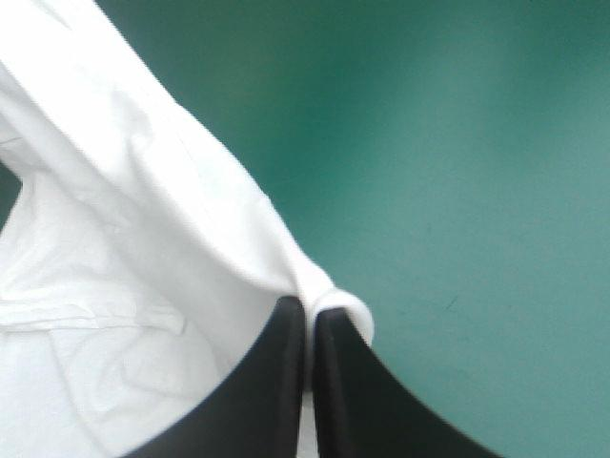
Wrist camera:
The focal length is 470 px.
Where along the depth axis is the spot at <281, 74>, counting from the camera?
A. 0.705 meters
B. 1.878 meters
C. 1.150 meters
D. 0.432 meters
D. 0.432 meters
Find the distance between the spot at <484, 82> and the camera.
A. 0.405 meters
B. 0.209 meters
A. 0.405 meters
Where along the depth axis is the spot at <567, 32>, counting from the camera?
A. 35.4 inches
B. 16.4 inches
B. 16.4 inches
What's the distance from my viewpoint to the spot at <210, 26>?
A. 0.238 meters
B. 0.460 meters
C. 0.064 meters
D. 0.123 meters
B. 0.460 meters
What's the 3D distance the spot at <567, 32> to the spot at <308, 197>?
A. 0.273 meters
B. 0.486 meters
A. 0.273 meters
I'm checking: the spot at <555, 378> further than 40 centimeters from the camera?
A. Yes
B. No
B. No
